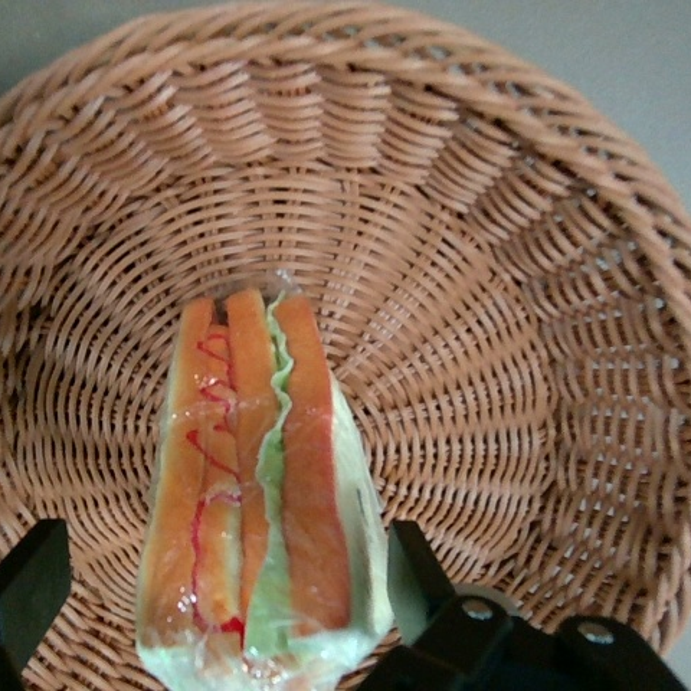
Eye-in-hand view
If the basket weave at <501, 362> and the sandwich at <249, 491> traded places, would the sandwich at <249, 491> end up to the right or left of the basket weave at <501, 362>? right
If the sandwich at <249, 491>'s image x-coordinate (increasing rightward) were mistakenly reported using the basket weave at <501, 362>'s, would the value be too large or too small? too large
